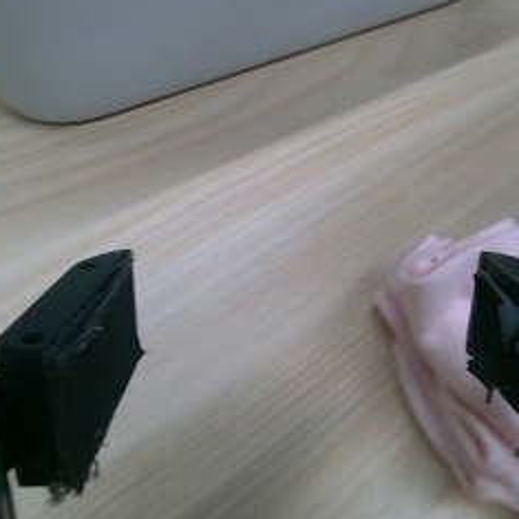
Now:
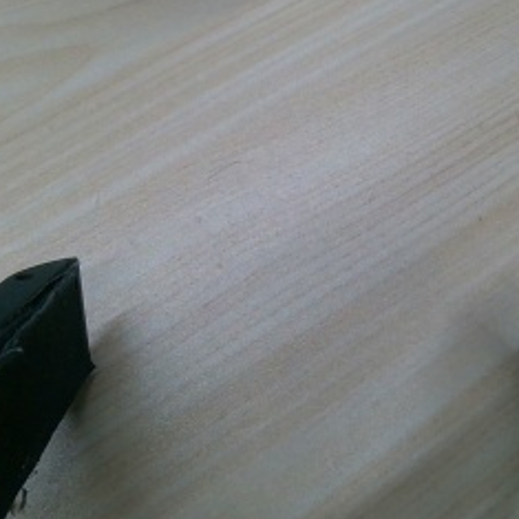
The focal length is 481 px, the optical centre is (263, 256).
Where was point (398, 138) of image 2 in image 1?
[265, 362]
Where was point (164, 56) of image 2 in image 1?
[50, 270]
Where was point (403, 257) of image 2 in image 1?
[265, 491]
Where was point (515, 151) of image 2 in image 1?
[362, 373]
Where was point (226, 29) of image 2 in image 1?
[113, 241]
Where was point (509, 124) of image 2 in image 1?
[358, 346]
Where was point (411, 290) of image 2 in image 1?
out of view
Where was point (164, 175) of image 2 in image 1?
hidden
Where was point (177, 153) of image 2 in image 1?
hidden
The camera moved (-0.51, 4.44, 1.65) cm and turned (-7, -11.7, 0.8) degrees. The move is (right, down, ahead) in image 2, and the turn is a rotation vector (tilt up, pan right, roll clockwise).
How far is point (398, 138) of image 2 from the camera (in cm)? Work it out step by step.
Same point in image 1: (265, 362)
Lens distortion: small
Corrected for the turn = (265, 362) rotated by (7, 11.7, -0.8) degrees = (365, 302)
Shift in y = 302 - 138 = 164 px
Pixels from centre = 302 - 256 = 46 px
Depth = (focal length * move down - pixels from centre * move ahead) / shift = (481 * 4.44 - 46 * 1.65) / 164 = (2135.64 - 75.9) / 164 = 2059.74 / 164 = 12.6 cm
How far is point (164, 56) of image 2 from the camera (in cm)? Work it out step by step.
Same point in image 1: (50, 270)
Lens distortion: small
Corrected for the turn = (50, 270) rotated by (7, 11.7, -0.8) degrees = (159, 214)
Shift in y = 214 - 56 = 158 px
Pixels from centre = 214 - 256 = -42 px
Depth = (focal length * move down - pixels from centre * move ahead) / shift = (481 * 4.44 - (-42) * 1.65) / 158 = (2135.64 - (-69.3)) / 158 = 2204.94 / 158 = 14.0 cm
